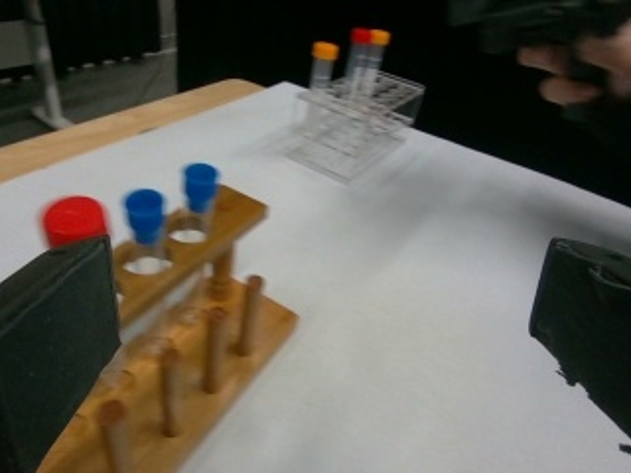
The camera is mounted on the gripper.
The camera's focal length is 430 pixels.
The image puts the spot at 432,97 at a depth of 92.9 cm.
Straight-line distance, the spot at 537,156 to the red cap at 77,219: 82.8 cm.
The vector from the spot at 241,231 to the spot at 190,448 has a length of 11.0 cm.
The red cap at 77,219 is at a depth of 13.4 cm.
